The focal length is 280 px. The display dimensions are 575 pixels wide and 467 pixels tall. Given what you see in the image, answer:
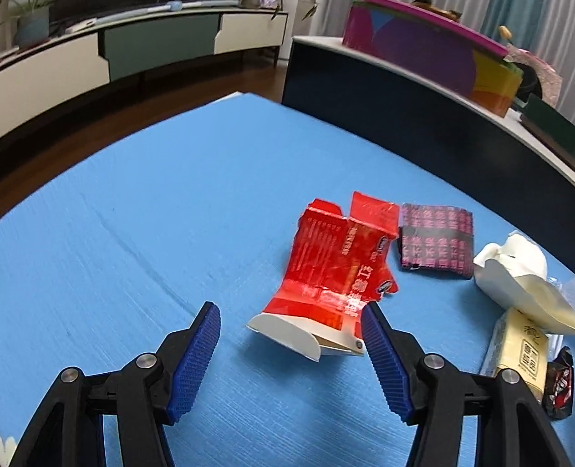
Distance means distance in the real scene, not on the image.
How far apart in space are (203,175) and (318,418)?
7.88 inches

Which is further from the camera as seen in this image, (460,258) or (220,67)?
(220,67)

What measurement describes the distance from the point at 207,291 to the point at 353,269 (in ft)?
0.287

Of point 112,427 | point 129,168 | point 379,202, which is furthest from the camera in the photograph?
point 129,168

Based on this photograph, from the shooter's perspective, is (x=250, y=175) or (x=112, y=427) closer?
(x=112, y=427)

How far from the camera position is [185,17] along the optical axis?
2.813 ft

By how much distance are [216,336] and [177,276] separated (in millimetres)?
63

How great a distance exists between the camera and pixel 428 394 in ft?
0.202

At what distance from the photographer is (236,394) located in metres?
0.123

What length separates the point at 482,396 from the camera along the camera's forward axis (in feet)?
0.191

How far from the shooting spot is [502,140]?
0.773ft

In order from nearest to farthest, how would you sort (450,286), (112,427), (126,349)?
(112,427)
(126,349)
(450,286)

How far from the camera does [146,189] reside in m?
0.205

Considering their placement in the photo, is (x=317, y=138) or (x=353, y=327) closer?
(x=353, y=327)

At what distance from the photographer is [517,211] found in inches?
10.24

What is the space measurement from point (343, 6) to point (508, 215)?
2156mm

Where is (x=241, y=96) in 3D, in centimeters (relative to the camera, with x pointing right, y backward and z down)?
(-6.4, -35.4, -19.0)

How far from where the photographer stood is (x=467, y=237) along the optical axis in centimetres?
19.5

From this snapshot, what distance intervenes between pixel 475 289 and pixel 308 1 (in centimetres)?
190.4

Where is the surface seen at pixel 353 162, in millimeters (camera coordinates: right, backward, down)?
(69, -286, -75)

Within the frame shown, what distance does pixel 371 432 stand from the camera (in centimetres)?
11.5

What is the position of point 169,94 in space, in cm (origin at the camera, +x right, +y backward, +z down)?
(-58.7, -117.7, -68.7)

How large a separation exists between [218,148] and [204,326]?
0.204 m
